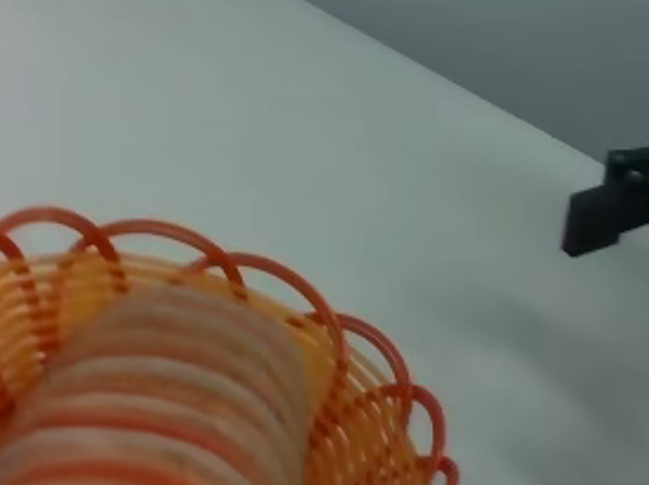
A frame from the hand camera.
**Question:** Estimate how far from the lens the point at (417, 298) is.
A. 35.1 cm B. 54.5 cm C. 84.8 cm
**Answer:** B

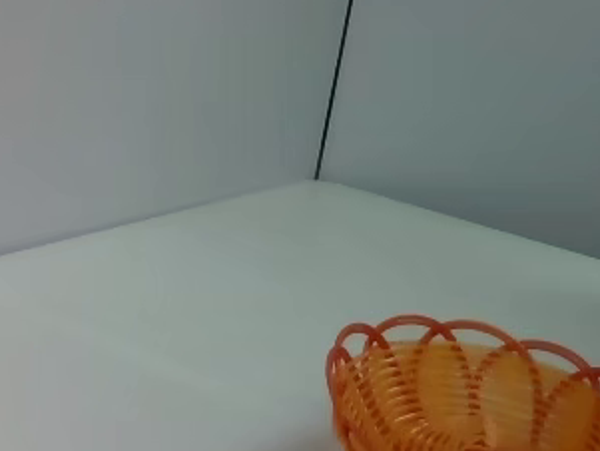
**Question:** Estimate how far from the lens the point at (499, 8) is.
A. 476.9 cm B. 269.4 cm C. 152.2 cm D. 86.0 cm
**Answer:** D

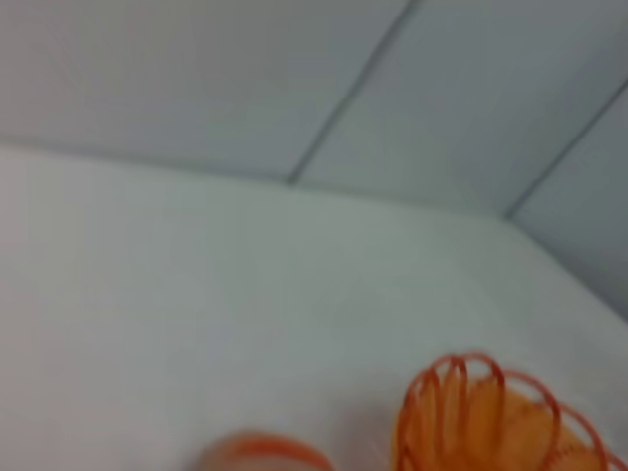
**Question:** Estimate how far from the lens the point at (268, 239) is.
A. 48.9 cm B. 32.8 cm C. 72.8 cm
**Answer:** A

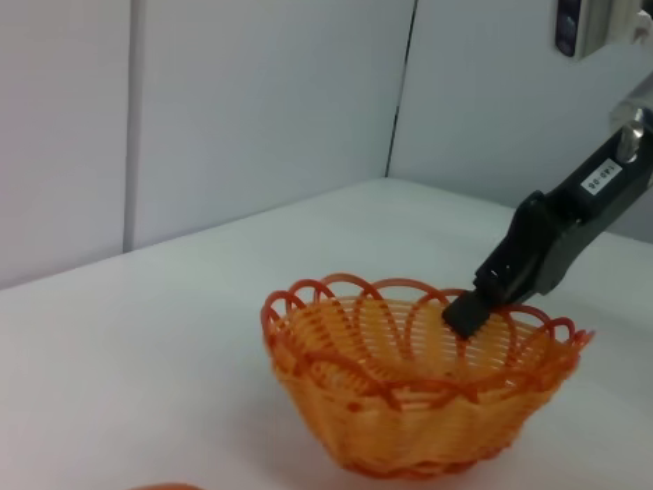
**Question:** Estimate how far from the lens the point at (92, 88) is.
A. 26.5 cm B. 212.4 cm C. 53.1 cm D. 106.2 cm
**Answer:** C

